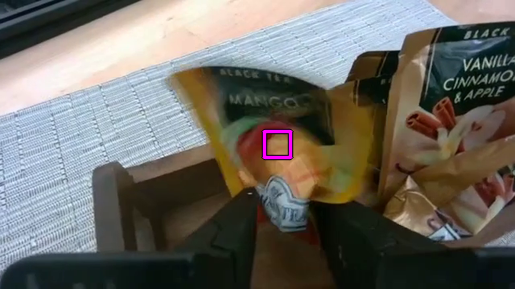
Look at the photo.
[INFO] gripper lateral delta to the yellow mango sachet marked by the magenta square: left 0.4 cm
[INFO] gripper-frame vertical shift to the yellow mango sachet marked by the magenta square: up 2.4 cm
